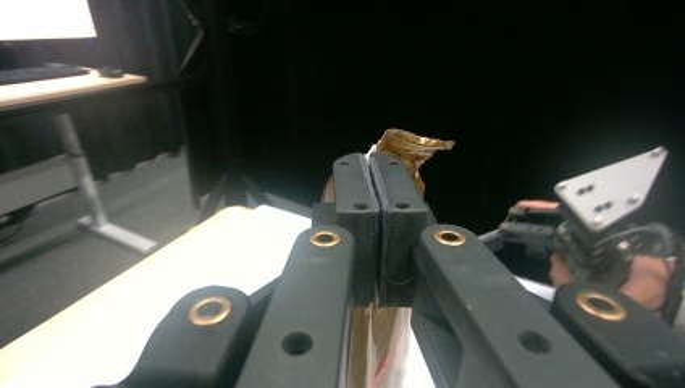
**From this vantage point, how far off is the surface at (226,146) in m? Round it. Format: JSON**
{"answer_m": 1.5}

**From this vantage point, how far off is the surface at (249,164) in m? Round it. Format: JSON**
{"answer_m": 1.5}

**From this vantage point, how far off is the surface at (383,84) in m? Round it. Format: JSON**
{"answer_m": 1.1}

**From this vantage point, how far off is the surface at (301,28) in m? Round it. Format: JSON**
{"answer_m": 1.2}

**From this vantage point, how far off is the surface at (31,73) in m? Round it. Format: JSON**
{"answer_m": 1.2}

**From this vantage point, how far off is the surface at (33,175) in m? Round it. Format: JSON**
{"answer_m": 1.4}

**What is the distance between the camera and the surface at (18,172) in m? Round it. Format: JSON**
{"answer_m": 1.3}

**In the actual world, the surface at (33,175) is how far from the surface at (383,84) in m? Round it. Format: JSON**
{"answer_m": 1.4}

